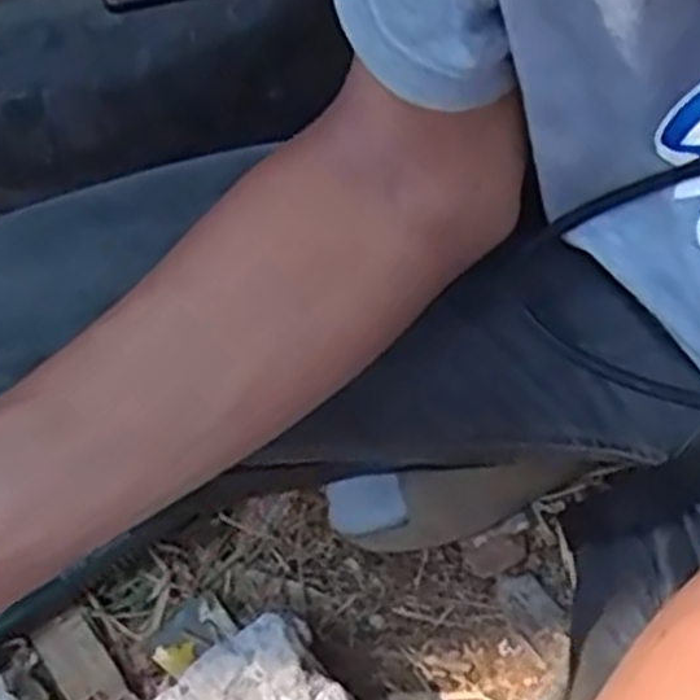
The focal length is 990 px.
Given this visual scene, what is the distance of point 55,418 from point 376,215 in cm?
13.1

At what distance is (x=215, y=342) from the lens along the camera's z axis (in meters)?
0.333

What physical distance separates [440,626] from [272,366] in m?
0.349

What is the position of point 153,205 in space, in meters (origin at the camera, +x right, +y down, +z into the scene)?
(-0.081, -0.059, 0.416)

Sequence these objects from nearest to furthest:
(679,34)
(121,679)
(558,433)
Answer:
(679,34), (558,433), (121,679)

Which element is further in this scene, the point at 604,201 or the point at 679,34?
the point at 604,201

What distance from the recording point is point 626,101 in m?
0.335

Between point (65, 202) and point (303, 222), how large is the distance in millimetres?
124

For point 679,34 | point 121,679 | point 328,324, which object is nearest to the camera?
point 679,34

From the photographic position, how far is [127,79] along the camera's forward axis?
0.638 meters

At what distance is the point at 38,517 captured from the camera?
0.301 meters

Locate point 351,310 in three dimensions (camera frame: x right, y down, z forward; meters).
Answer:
(0.001, -0.014, 0.355)

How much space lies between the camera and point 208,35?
64.9 centimetres

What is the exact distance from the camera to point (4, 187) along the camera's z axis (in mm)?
674

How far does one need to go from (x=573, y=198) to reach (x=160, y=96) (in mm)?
355

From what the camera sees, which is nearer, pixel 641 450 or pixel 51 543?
pixel 51 543

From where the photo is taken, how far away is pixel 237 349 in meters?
0.334

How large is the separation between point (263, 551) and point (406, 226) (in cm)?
35.0

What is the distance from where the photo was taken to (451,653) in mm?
624

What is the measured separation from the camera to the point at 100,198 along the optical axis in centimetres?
42.2

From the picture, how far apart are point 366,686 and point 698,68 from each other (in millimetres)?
435

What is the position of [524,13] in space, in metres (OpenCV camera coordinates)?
(0.052, -0.099, 0.298)

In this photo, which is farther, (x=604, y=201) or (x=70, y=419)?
(x=604, y=201)
